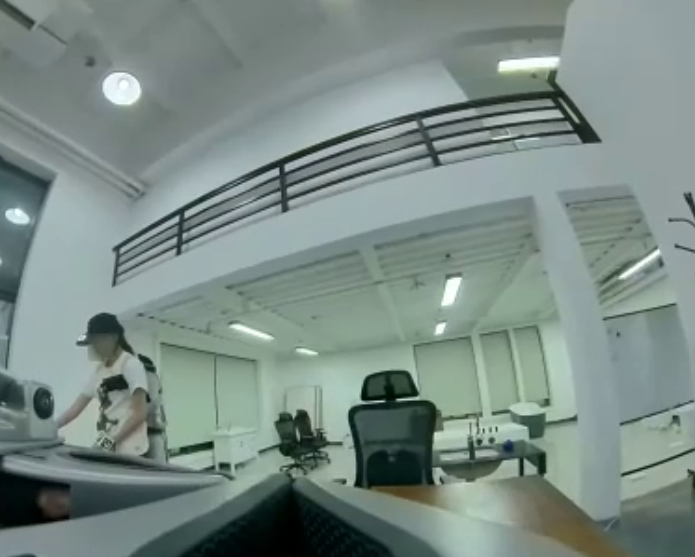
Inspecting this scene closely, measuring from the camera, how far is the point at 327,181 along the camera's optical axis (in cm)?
287.7

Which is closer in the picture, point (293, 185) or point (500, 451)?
point (500, 451)

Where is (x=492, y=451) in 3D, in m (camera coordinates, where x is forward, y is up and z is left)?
(1.735, -1.189, -1.110)

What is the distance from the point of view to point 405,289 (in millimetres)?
4065

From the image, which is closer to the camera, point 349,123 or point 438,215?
point 438,215

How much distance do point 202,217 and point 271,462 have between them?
195.36 inches

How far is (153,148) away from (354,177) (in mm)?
3507

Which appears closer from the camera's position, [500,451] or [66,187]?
[500,451]

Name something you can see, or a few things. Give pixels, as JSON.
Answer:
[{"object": "person", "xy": [122, 395]}]

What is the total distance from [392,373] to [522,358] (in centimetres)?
554.2

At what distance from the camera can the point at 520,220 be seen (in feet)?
9.501

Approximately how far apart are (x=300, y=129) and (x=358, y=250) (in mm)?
1780

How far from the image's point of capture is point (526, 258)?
3.372m

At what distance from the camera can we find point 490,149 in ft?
8.433

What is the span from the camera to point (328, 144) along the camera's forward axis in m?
2.982

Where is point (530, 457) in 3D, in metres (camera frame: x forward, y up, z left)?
(1.575, -1.145, -1.321)

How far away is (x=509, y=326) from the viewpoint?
5983 millimetres

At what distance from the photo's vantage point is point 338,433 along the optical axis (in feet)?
17.339
